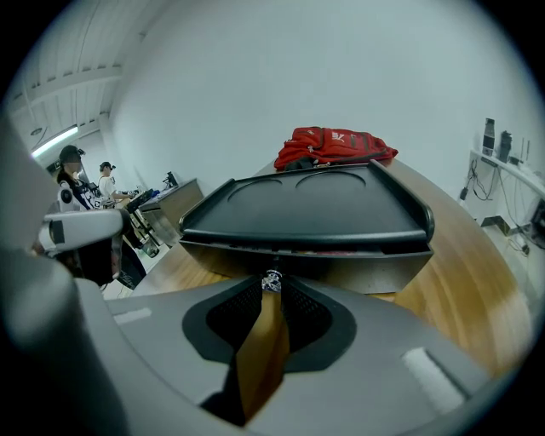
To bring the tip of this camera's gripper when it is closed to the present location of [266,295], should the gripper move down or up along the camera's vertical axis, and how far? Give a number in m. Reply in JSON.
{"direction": "down", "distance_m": 0.038}

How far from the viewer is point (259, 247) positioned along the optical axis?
0.11 m

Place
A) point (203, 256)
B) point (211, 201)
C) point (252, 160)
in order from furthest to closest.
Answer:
point (252, 160) → point (211, 201) → point (203, 256)

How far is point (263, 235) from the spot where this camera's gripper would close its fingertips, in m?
0.04

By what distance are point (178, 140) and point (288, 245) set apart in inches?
57.42

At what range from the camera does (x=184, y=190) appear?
1.08 metres

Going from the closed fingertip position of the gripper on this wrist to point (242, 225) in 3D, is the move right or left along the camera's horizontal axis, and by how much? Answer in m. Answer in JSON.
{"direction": "left", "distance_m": 0.024}

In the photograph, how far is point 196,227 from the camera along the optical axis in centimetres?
14.1

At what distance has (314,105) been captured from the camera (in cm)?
56.9

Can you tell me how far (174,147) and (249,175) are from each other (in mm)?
901

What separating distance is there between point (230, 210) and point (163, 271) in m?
0.18

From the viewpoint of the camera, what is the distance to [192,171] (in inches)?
45.05

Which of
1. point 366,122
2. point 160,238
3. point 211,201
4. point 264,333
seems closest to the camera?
point 264,333

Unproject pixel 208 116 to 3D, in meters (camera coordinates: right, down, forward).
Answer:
(-0.489, -0.746, 0.767)

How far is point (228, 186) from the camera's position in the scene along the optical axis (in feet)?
0.72

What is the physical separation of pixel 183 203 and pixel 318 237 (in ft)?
4.38

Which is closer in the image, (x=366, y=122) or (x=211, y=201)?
(x=211, y=201)

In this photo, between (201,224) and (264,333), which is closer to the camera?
(264,333)

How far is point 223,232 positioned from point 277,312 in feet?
0.31

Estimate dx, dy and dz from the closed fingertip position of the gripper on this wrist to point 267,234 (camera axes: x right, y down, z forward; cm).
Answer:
(0.2, -3.7, 0.1)

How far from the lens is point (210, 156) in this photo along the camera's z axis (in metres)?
0.98

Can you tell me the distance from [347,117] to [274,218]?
807mm

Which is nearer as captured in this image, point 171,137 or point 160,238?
point 171,137

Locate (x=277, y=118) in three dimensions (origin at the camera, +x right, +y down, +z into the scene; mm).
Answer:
(24, -587, 677)

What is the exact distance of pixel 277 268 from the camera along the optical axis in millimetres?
107

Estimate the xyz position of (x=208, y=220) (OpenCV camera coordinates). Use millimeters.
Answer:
(-76, 7, 142)

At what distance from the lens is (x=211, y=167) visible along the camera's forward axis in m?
1.04
